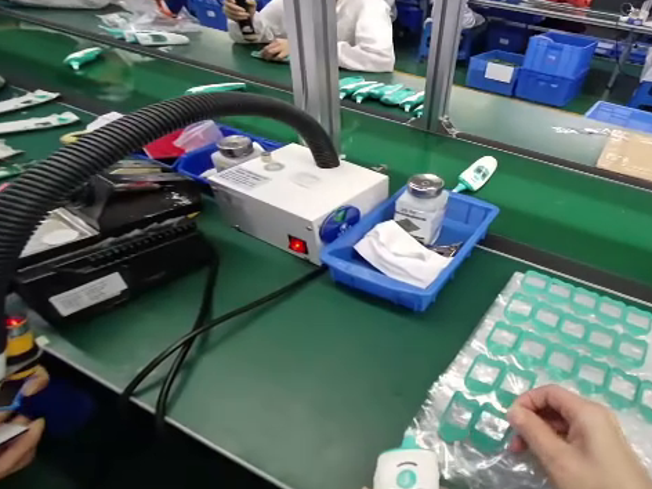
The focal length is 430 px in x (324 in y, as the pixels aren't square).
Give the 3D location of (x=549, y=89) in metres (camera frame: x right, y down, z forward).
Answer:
(1.596, -1.520, 2.737)

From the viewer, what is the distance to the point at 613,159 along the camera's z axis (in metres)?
0.714

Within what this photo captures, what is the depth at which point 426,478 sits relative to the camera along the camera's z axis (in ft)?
1.066

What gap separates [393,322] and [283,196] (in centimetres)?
21.6

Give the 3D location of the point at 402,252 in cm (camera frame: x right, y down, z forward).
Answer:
(8.9, 1.4, 53.1)

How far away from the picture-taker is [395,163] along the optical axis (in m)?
1.100

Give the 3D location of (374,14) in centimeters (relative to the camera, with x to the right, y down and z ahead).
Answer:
(11.5, -90.1, 118.4)

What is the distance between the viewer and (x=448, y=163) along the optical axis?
35.66 inches

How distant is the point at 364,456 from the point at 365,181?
347 mm

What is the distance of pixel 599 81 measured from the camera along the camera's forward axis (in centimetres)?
322.4

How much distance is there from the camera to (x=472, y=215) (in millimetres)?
565

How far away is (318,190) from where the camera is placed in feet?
1.696

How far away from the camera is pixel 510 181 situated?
0.670 meters

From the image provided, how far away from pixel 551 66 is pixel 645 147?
238.9 cm

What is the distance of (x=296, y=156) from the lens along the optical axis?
57.2 centimetres
